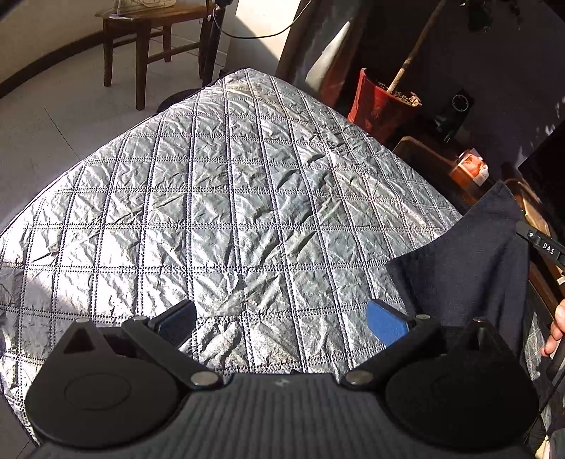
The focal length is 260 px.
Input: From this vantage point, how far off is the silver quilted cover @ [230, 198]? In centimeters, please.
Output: 30.8
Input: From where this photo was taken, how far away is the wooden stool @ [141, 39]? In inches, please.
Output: 25.2
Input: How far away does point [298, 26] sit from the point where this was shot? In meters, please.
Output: 0.733
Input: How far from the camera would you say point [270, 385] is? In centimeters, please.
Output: 5.7
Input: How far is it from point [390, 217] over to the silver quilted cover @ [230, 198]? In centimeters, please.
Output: 23.2
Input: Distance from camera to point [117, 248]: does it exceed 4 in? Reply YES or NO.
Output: YES.
